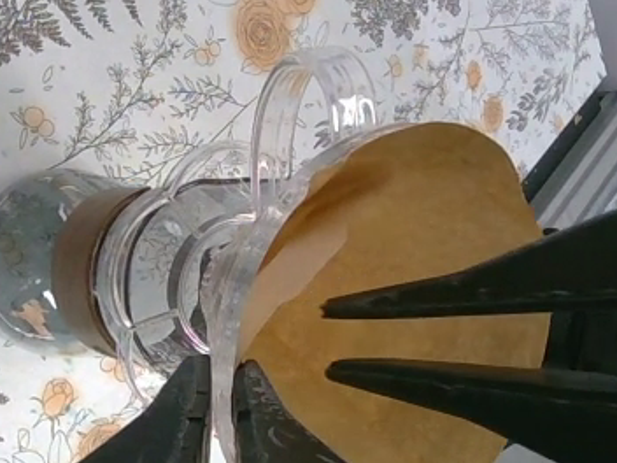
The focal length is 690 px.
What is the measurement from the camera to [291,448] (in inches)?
3.60

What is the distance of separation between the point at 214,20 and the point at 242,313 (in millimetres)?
280

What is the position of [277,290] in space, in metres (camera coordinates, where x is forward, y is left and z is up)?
(0.159, 0.007, -0.014)

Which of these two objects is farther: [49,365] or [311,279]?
[49,365]

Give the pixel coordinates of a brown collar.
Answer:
(81,269)

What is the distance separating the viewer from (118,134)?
13.65 inches

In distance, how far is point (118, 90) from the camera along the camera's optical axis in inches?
13.65

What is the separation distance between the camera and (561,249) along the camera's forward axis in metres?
0.129

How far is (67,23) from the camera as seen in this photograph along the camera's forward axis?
327 millimetres

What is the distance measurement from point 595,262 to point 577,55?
0.611m

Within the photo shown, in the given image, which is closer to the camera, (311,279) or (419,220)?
(311,279)

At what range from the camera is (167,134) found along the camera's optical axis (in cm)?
36.7

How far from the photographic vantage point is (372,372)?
0.155 m

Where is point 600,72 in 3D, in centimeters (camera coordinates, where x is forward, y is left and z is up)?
(70.6, -27.9, 15.2)

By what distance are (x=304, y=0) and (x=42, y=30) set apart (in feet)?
0.574

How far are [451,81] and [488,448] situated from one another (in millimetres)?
407

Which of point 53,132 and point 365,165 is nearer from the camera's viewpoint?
point 365,165

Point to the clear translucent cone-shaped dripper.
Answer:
(223, 251)

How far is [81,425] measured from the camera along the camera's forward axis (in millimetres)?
333
